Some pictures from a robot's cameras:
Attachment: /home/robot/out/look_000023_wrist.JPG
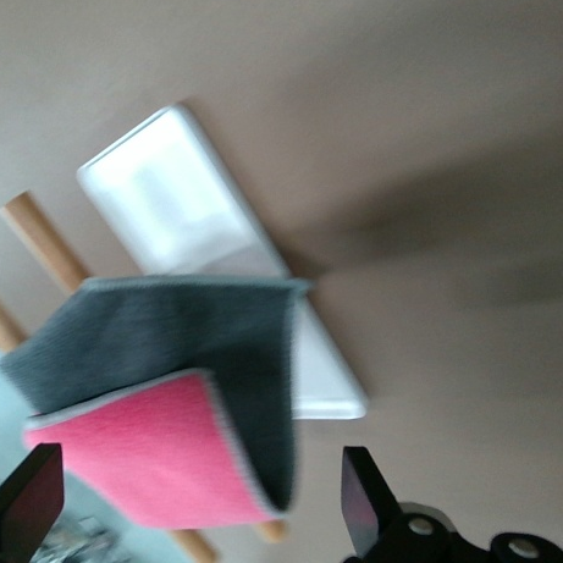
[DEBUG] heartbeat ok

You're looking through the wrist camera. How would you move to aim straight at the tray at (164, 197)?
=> The alignment correction needed for the tray at (164, 197) in the gripper frame is 0.034 meters left and 0.099 meters up.
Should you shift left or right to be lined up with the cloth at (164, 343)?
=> To line up with the cloth at (164, 343), the gripper must shift left.
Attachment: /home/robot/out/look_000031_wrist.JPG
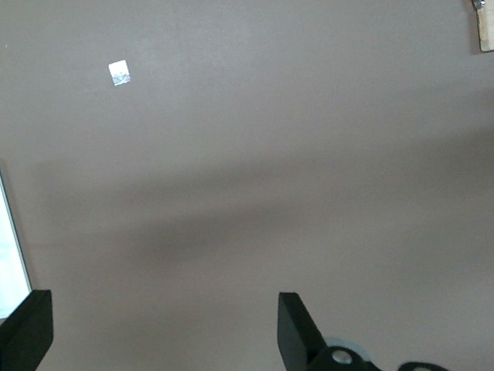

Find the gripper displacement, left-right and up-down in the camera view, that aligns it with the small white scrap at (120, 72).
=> The lateral and vertical move bringing the gripper in line with the small white scrap at (120, 72) is 0.090 meters left and 0.144 meters up.
